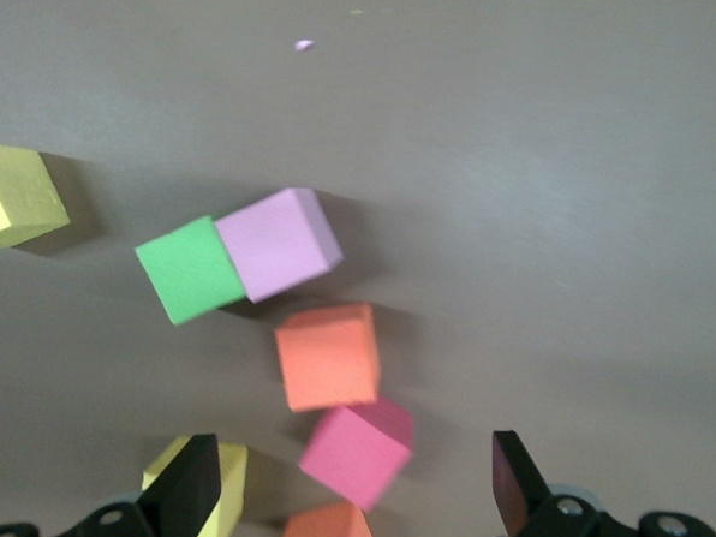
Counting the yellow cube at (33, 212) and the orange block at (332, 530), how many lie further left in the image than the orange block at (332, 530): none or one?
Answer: One.
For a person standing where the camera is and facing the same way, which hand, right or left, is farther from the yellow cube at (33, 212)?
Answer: Right.
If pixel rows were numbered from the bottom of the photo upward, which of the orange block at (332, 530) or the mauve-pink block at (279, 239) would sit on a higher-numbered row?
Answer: The mauve-pink block.
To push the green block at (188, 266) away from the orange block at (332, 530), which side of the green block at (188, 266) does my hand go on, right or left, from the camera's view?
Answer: Right.
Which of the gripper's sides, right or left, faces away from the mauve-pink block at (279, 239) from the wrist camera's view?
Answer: Right.
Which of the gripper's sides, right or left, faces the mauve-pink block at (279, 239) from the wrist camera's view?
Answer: Left.
